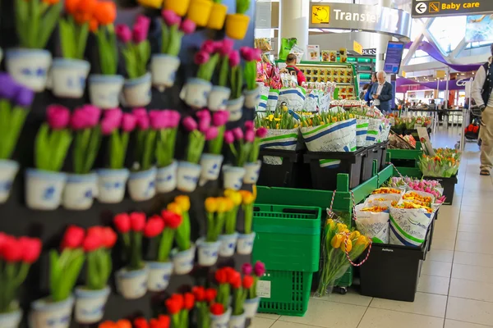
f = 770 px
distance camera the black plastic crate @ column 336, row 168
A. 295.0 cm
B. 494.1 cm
B
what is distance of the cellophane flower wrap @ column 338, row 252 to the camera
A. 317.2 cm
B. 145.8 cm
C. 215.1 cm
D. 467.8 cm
D
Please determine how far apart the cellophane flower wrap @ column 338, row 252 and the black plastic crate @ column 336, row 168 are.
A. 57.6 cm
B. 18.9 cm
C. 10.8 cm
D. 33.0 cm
A
